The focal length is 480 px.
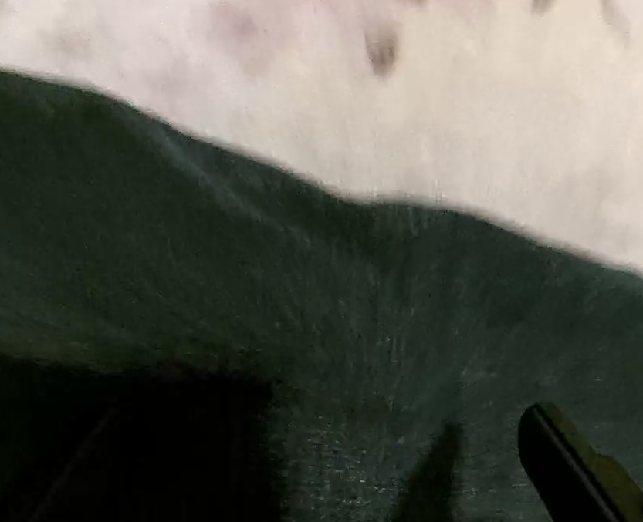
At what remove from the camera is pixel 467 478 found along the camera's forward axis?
4.55 inches

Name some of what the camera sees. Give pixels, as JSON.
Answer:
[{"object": "white patterned bed cover", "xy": [317, 11]}]

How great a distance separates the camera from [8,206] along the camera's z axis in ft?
0.357

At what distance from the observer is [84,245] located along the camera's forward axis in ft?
0.363

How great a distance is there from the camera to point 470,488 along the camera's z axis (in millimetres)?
115

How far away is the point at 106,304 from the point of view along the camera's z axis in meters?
0.109

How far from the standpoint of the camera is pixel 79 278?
109 mm

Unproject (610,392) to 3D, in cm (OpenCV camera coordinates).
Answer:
(9.3, 4.2, 12.7)

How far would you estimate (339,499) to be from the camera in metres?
0.109

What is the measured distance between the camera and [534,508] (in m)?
0.116

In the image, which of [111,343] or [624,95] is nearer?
[111,343]

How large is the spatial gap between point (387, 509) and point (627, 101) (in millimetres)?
153

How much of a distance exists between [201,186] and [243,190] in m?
0.011

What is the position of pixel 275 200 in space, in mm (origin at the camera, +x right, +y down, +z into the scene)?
(-12, -16, 121)

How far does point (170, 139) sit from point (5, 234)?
0.053 m

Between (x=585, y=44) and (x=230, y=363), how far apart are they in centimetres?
15.6

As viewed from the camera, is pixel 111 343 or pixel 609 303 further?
pixel 609 303
